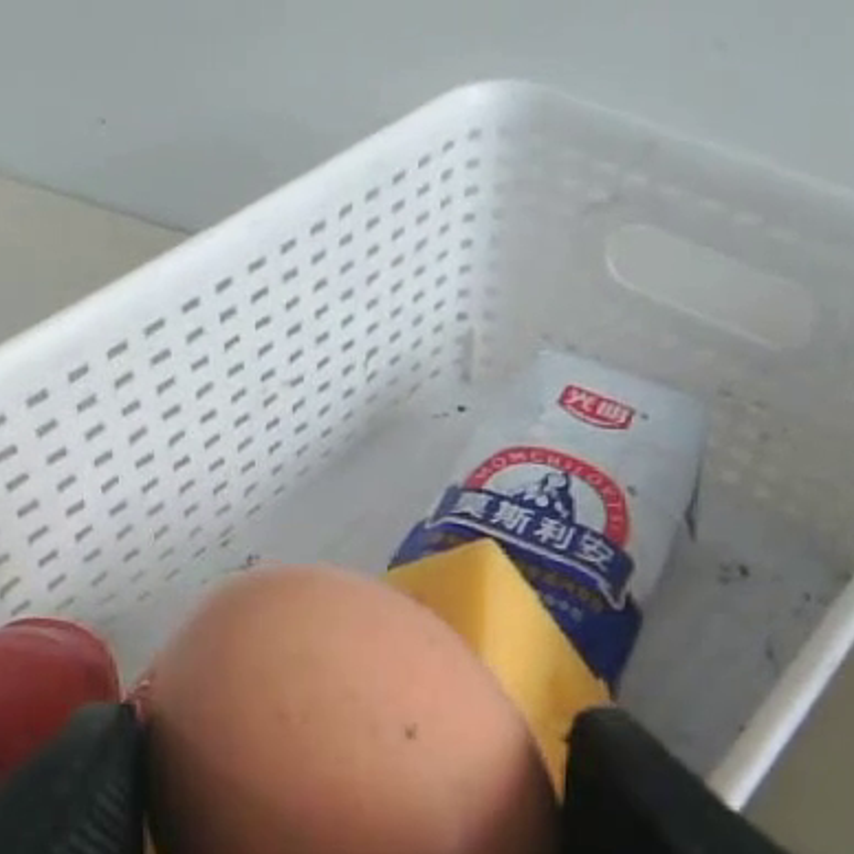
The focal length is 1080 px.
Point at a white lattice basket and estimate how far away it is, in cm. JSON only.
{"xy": [309, 309], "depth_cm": 25.8}
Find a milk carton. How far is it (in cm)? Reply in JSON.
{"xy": [586, 498], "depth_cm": 22.6}
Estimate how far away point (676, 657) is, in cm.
25.6
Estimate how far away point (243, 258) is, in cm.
23.2
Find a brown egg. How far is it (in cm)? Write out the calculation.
Position in the image: (351, 771)
Edges: (154, 831), (553, 797)
Span in the image = √((553 - 154)² + (831 - 797)²) = 400 px
Real span ≈ 4.0 cm
Distance from the camera = focal length · real span / span in the image = 1080 · 4.0 / 400 = 10.8 cm
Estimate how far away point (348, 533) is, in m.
0.281
